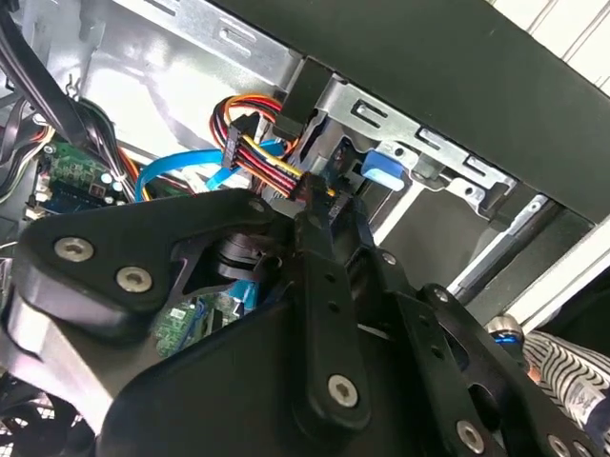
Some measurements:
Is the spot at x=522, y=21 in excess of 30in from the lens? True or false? False
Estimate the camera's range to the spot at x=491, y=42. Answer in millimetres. 108mm
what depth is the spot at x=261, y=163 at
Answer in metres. 0.151m
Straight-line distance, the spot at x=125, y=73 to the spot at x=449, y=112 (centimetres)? 23.7cm
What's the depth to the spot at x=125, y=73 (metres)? 0.265m
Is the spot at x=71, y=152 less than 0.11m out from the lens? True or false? False
